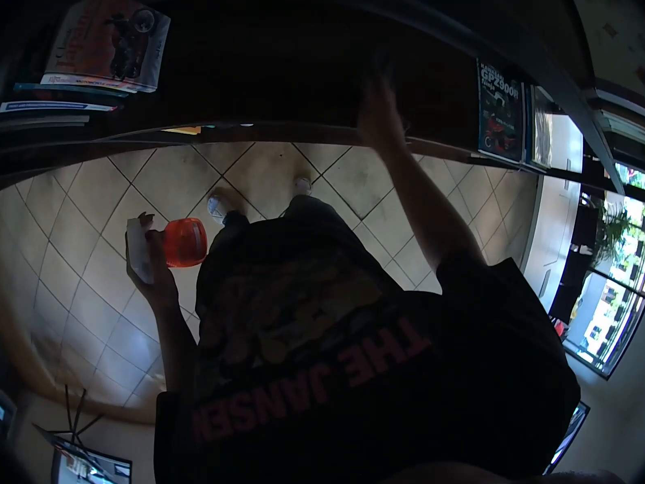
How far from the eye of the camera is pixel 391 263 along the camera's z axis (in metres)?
1.935

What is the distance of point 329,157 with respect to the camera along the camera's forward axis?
146.9cm

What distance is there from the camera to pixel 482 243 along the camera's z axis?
90.23 inches

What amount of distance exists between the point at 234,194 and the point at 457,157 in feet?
3.993

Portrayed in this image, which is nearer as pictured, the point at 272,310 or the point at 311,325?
the point at 311,325

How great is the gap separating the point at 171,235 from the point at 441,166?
1975 millimetres

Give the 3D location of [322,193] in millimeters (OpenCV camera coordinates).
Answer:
(2, -294, 1517)

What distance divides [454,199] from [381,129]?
6.279ft

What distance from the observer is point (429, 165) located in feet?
5.844

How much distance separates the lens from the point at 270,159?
4.504 ft

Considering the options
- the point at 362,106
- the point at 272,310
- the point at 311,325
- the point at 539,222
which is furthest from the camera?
the point at 539,222

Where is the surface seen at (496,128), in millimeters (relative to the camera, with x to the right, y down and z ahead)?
(515, -338, 553)

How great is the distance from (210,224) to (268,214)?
35.1 cm

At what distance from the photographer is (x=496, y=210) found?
2221 mm

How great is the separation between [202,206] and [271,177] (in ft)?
1.417

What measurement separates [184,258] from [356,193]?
1.357m

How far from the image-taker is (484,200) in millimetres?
2104

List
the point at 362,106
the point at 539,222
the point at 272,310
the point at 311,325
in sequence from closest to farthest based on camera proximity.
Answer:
the point at 311,325 → the point at 272,310 → the point at 362,106 → the point at 539,222

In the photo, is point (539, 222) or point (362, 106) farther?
point (539, 222)

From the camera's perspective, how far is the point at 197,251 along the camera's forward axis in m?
0.431

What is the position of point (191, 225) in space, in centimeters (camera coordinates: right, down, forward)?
(-24.6, -3.1, 42.5)

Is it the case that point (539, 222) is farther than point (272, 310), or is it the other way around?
point (539, 222)

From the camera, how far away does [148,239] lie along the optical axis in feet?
0.918
